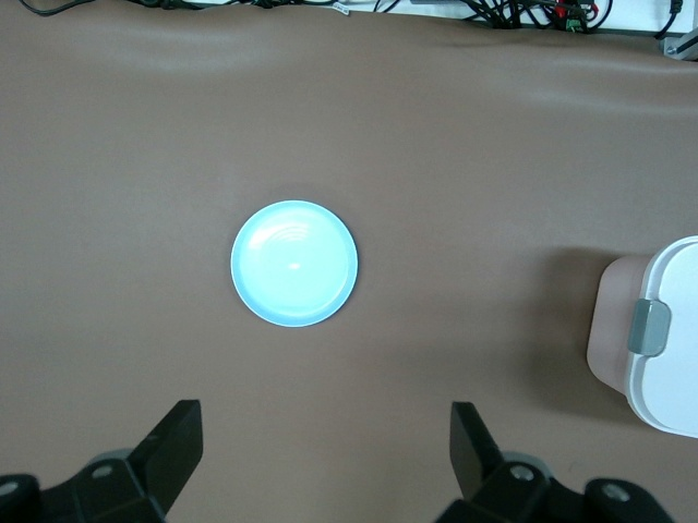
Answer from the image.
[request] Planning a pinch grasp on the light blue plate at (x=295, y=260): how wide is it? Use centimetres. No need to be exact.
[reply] ~19 centimetres.
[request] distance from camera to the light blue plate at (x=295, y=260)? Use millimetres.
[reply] ~635 millimetres.
